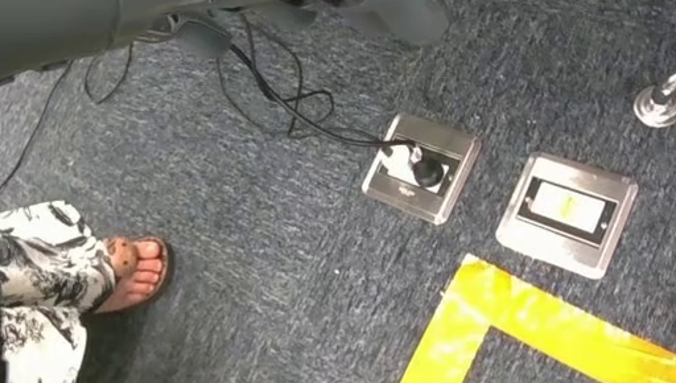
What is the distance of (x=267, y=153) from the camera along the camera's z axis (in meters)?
0.847

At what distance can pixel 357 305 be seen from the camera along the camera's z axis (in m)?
0.725

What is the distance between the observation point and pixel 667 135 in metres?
0.666

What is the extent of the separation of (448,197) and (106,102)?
64.0 centimetres

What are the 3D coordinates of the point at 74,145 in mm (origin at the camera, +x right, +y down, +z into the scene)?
(-472, -82, 992)

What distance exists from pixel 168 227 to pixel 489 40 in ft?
1.772

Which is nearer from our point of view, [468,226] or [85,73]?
[468,226]

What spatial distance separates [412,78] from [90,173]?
56.5cm

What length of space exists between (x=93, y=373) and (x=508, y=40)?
2.510ft

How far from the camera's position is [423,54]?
2.663ft

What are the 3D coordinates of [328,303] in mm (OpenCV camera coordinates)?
(-14, 145, 740)

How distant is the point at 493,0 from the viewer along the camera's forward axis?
802 mm

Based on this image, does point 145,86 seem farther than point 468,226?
Yes

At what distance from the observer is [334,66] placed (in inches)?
33.78

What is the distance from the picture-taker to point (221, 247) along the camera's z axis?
32.36 inches

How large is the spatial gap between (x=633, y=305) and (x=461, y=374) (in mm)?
198

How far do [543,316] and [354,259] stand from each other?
236 mm

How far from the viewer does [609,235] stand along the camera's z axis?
25.62 inches

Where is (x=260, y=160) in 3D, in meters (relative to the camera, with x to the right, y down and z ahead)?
(-0.116, -0.046, 0.847)

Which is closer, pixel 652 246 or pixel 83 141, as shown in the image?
pixel 652 246

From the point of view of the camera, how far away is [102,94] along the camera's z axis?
39.79 inches
